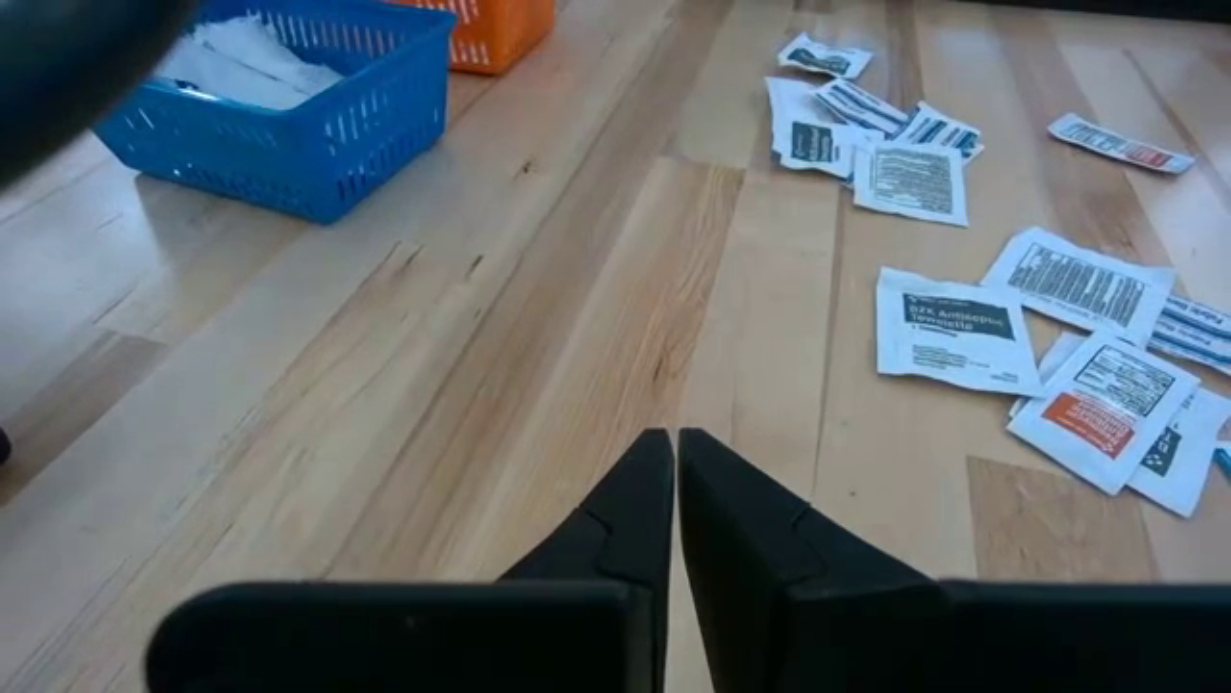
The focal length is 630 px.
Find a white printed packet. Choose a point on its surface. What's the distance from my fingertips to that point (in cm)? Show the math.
Where the fingertips would meet: at (677, 461), depth ≈ 11.0 cm
White printed packet: at (951, 326), depth ≈ 22.7 cm
Forward = object depth - fingertip depth = 22.7 - 11.0 = 11.7 cm
Right of the fingertips ≈ 11.1 cm
Down from the fingertips ≈ -2.9 cm
Straight-line distance = √(forward² + right² + down²) = √(11.7² + 11.1² + (-2.9)²) = 16.4 cm
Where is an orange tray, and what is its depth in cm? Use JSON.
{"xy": [497, 37], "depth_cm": 36.4}
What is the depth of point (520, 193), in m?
0.294
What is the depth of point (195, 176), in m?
0.283
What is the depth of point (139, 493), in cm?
18.1
